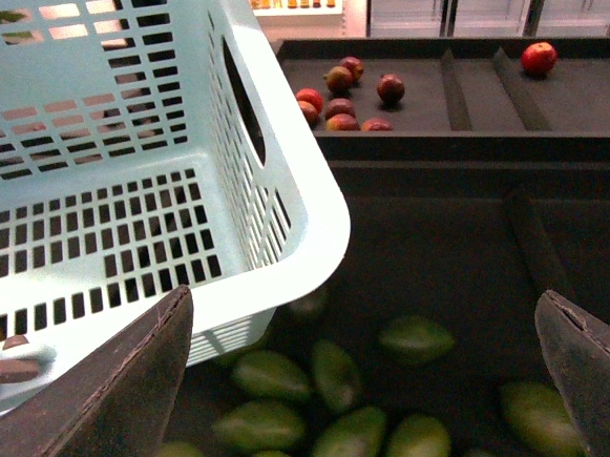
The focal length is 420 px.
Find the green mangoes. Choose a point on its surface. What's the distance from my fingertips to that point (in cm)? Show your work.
Where the fingertips would meet: pixel (362, 303), depth ~ 10.0 cm
Green mangoes: pixel (415, 339), depth ~ 49.4 cm
Forward = object depth - fingertip depth = 49.4 - 10.0 = 39.4 cm
Right of the fingertips ~ 9.3 cm
Down from the fingertips ~ 13.1 cm
Distance = sqrt(forward**2 + right**2 + down**2) = sqrt(39.4**2 + 9.3**2 + 13.1**2) = 42.5 cm
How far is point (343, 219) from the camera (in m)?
0.179
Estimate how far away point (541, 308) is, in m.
0.100
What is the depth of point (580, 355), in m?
0.084
